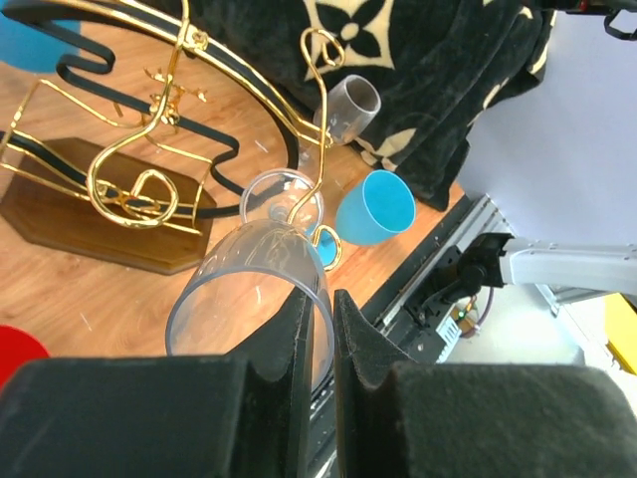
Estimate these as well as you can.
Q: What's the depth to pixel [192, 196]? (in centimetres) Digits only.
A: 50.6
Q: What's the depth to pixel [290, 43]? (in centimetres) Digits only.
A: 54.2
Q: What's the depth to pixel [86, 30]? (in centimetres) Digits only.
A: 52.7
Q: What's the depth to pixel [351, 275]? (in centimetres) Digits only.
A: 61.9
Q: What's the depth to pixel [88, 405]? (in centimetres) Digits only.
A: 3.1
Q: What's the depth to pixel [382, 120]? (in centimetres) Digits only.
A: 60.4
